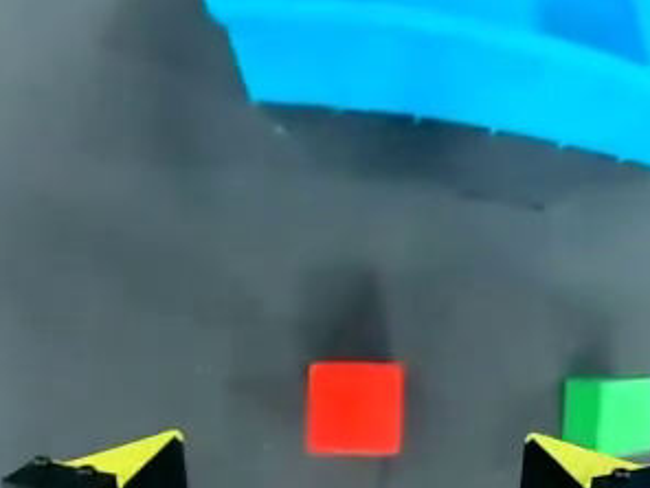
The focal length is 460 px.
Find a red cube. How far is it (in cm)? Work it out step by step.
Position in the image: (356, 396)
Opposite edges: (307, 406), (399, 410)
Size in pixels = √((399 − 307)² + (410 − 406)²) = 92 px
Actual size ≈ 3.0 cm
Depth = focal length × actual size ÷ size in pixels = 460 × 3.0 ÷ 92 = 15.0 cm
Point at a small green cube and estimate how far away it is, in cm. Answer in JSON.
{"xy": [609, 412], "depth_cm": 14.9}
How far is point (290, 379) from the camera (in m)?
0.173
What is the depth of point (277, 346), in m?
0.175
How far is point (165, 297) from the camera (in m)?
0.175
